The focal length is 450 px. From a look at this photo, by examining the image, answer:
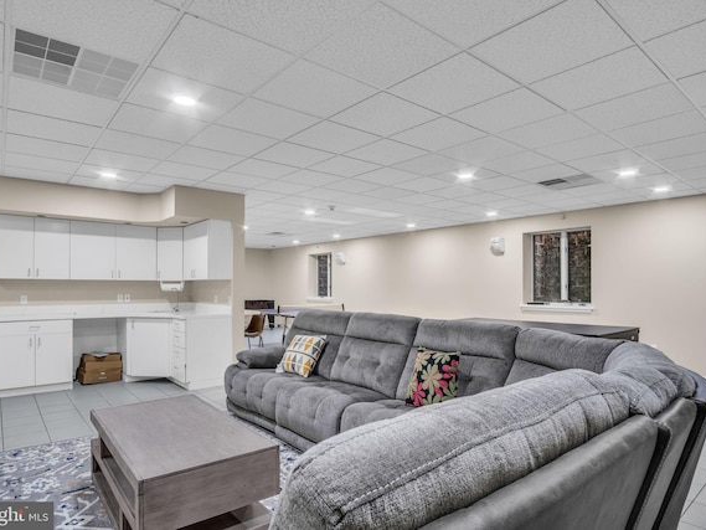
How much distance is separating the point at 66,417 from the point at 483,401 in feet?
15.5

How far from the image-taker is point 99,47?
234 centimetres

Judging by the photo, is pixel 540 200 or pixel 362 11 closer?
pixel 362 11

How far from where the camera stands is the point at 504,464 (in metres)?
0.78

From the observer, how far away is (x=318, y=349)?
4004 millimetres

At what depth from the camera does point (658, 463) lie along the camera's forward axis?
3.57ft

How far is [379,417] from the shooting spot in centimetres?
270

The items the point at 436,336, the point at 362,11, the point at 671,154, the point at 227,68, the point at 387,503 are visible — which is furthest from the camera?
the point at 671,154

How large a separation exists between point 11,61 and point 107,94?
51 cm

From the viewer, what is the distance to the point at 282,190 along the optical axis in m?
5.76

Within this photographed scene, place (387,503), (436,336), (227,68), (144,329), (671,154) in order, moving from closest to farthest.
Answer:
(387,503), (227,68), (436,336), (671,154), (144,329)

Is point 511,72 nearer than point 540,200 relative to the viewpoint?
Yes

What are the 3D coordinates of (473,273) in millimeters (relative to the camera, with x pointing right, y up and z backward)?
(2313, -167, -8519)

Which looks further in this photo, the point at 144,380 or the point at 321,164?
the point at 144,380

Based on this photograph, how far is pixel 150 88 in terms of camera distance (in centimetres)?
281

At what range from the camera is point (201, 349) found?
562 centimetres

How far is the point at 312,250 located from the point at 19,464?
9548 millimetres

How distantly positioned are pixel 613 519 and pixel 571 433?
254 millimetres

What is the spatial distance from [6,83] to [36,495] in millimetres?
2498

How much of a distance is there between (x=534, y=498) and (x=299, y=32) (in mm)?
2181

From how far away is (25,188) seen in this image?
5.21 m

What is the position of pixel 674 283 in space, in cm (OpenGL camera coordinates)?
(444, -26, -605)

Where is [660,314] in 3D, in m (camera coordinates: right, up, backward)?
(4.33, -0.70, -6.17)
